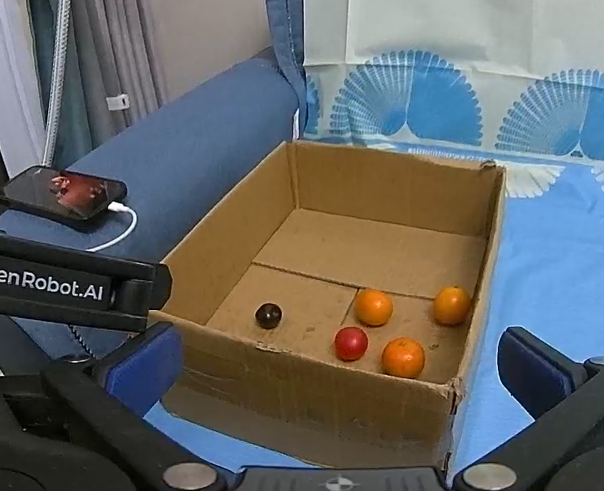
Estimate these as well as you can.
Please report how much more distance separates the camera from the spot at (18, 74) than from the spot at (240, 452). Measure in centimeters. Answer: Approximately 63.4 cm.
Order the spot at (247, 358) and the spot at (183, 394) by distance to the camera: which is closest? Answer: The spot at (247, 358).
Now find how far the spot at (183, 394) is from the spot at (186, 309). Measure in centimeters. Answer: Approximately 9.1 cm.
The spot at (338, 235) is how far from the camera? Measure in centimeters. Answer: Approximately 64.4 cm.
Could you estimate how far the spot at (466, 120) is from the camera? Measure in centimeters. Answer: Approximately 80.0 cm.
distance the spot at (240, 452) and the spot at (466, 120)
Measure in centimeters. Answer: Approximately 63.2 cm.
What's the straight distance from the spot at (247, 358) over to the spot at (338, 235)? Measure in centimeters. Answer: Approximately 30.1 cm.
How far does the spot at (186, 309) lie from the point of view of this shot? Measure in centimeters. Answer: Approximately 49.5 cm.
